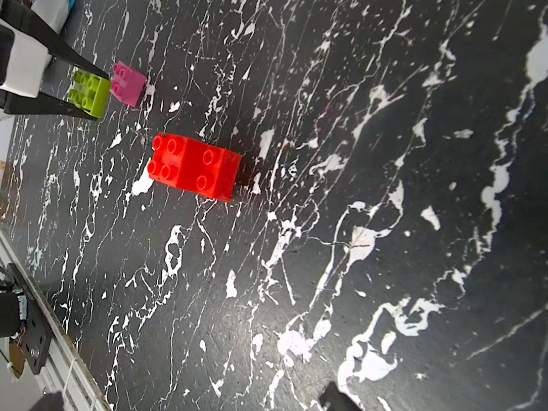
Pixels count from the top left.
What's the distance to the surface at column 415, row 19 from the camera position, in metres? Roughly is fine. 0.21 m.
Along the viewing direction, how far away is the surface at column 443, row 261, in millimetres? 189 mm.
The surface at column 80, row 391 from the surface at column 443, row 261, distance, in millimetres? 386 mm.
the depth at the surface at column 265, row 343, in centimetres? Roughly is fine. 23 cm.
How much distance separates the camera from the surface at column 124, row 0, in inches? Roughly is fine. 15 in.
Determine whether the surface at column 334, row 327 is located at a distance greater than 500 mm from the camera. No.
